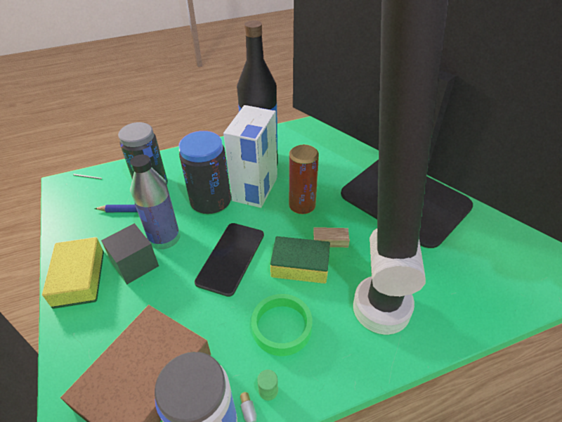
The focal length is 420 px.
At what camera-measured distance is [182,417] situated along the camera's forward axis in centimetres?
43.9

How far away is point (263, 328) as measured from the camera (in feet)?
2.132

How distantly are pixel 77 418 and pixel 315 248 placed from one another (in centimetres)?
41.9

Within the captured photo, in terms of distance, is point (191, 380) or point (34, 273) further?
point (34, 273)

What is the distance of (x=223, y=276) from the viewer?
2.327 feet

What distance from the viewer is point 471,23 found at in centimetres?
57.8

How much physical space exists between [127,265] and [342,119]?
1.602 ft

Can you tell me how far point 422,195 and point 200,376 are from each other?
32.0 cm

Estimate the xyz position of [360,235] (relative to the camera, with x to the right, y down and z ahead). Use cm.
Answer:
(14.6, 4.6, 78.1)

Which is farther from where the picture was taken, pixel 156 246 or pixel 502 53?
pixel 156 246

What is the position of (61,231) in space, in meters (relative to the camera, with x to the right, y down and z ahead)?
(-0.415, 0.039, 0.796)

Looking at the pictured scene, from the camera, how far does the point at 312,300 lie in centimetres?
68.4

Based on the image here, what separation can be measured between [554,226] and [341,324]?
1.183ft

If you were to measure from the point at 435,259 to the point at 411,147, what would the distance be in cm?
38.5

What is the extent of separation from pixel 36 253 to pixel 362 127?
154.8 cm

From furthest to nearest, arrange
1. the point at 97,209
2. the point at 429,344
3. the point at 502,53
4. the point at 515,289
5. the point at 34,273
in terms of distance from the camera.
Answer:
the point at 34,273 > the point at 97,209 > the point at 515,289 > the point at 429,344 > the point at 502,53

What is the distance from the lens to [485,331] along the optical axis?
2.108 ft

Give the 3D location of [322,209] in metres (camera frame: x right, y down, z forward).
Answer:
(0.081, -0.003, 0.830)

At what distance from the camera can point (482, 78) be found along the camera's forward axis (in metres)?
0.606

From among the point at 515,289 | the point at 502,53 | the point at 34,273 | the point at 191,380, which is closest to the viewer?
the point at 191,380

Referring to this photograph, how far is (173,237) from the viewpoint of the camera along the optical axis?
757mm

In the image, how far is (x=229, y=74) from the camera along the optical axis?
282.8 centimetres

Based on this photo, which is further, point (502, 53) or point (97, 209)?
point (97, 209)
